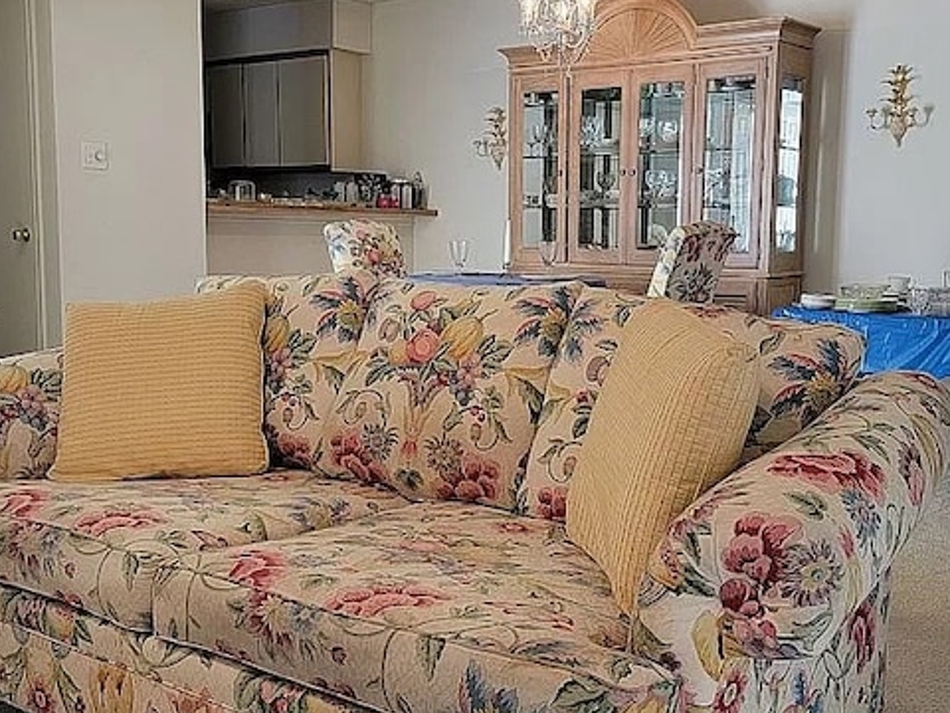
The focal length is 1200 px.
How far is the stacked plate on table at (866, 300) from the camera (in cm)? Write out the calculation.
Opposite edges: (835, 298), (905, 298)
True size ≈ 27.8 cm
Apparent size = 905 - 835 = 70 px
Depth = focal length × true size / apparent size = 1200 × 27.8 / 70 = 476.6 cm
